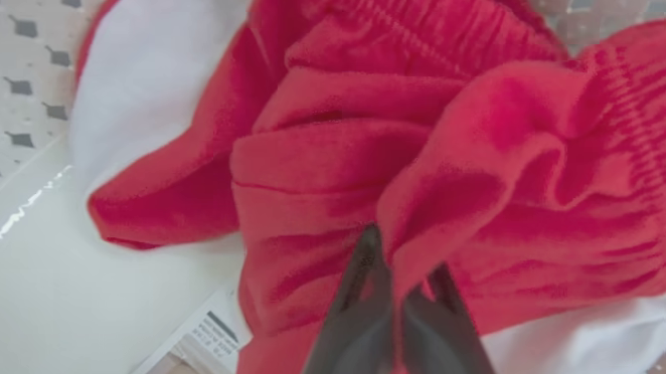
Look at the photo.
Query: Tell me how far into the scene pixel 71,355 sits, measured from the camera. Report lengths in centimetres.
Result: 18.0
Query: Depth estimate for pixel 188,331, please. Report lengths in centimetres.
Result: 18.8
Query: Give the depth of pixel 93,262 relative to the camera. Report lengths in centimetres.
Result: 18.2
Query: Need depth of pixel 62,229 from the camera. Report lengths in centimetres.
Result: 18.0
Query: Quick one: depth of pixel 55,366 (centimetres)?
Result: 17.9
